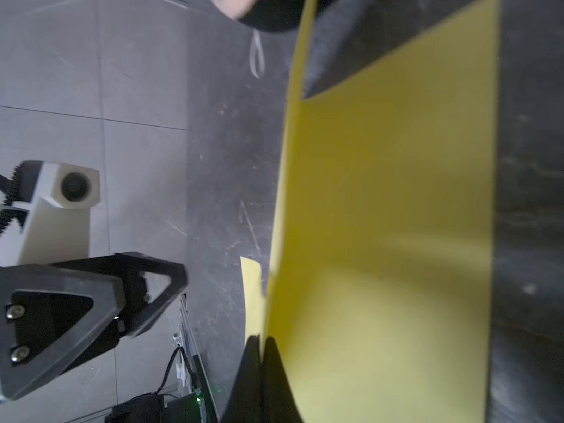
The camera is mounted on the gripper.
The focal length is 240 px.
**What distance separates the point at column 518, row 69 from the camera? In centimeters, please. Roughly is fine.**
8

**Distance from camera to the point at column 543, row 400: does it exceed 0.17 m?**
No

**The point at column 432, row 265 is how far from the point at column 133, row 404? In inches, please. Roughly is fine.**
19

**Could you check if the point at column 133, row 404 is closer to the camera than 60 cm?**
Yes

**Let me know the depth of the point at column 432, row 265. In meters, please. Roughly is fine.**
0.10

